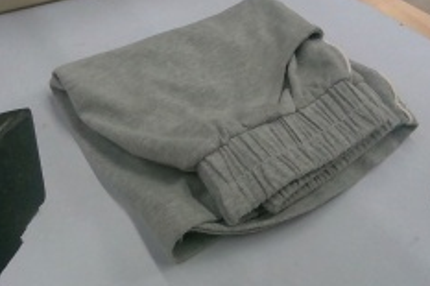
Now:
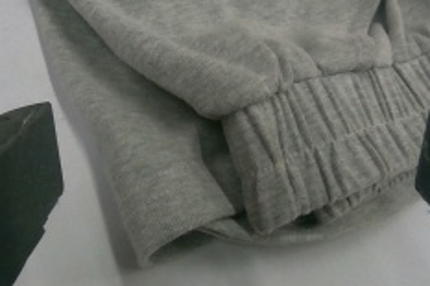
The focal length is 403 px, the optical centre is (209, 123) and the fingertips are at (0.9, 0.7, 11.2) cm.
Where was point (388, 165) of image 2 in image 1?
[299, 168]
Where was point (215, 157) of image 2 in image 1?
[201, 194]
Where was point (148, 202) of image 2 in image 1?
[164, 221]
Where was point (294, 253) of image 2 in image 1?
[266, 238]
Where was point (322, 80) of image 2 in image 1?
[248, 132]
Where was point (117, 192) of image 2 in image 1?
[147, 224]
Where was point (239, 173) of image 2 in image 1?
[212, 195]
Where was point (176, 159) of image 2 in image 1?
[175, 197]
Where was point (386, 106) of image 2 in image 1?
[295, 136]
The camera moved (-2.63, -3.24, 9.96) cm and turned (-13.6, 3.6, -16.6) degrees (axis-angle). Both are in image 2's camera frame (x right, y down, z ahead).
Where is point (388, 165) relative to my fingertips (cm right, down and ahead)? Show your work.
In image 1: (299, 168)
Lens distortion: small
Corrected for the turn = (299, 168) rotated by (13.6, -3.6, 16.6) degrees = (270, 93)
Shift in x = 270 - 388 = -118 px
Pixels from centre = 270 - 209 = 61 px
Depth = (focal length * move right - pixels from centre * move ahead) / shift = (403 * (-2.63) - 61 * 9.96) / (-118) = (-1059.89 - 607.56) / (-118) = -1667.45 / (-118) = 14.1 cm
Right of the camera = (x - centre x) * depth / focal length = (388 - 209) * 14.1 / 403 = 6.3 cm
Down from the camera = (y - centre y) * depth / focal length = (165 - 123) * 14.1 / 403 = 1.5 cm
From the fingertips = (right, down, depth) - fingertips = (6.3, 1.5, 14.1) - (0.9, 0.7, 11.2) = (5.4, 0.8, 2.9) cm
Would closing now pinch that exact spot? no
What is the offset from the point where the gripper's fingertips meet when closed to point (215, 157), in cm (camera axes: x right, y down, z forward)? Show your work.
In image 1: (201, 194)
Lens distortion: small
Corrected for the turn = (201, 194) rotated by (13.6, -3.6, 16.6) degrees = (170, 90)
Shift in y = 90 - 157 = -67 px
Pixels from centre = 90 - 123 = -33 px
Depth = (focal length * move down - pixels from centre * move ahead) / shift = (403 * (-3.24) - (-33) * 9.96) / (-67) = (-1305.72 - (-328.68)) / (-67) = -977.04 / (-67) = 14.6 cm
Right of the camera = (x - centre x) * depth / focal length = (215 - 209) * 14.6 / 403 = 0.2 cm
Down from the camera = (y - centre y) * depth / focal length = (157 - 123) * 14.6 / 403 = 1.2 cm
From the fingertips = (right, down, depth) - fingertips = (0.2, 1.2, 14.6) - (0.9, 0.7, 11.2) = (-0.7, 0.5, 3.4) cm
Would closing now pinch that exact spot? no
